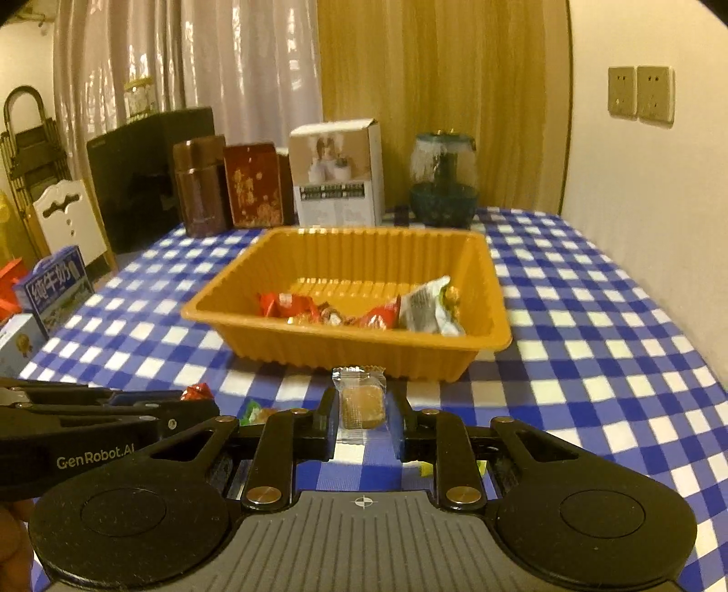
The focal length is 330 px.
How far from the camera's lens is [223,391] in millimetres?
280

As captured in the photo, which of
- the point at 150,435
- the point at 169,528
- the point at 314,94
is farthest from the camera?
the point at 314,94

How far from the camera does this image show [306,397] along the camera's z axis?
0.270 meters

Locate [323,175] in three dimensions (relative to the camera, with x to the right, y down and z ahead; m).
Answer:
(-0.065, -0.222, 0.508)

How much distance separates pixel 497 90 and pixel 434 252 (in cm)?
41.3

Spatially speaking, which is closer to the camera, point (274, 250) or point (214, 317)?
point (214, 317)

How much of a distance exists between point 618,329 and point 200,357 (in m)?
0.459

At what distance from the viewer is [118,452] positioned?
3.33 inches

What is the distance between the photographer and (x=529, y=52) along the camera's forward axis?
45.4 cm

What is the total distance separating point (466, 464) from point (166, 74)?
1.819 meters

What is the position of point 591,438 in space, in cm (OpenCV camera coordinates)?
(17.6, 9.5, 20.8)

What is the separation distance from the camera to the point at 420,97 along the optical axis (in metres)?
0.538

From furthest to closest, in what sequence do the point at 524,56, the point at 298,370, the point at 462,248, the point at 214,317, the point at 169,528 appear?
the point at 524,56
the point at 462,248
the point at 298,370
the point at 214,317
the point at 169,528

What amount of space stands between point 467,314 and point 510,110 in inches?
18.97

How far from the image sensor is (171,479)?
0.055 meters

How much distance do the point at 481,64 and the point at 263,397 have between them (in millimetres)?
657

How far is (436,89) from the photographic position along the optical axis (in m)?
0.525

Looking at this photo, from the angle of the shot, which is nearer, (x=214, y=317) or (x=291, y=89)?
(x=214, y=317)

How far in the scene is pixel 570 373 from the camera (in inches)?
10.58

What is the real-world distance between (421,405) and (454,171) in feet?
1.335

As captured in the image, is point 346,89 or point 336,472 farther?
point 346,89

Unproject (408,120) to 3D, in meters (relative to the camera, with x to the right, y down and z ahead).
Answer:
(0.084, -0.366, 0.566)

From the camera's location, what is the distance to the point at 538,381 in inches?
10.44
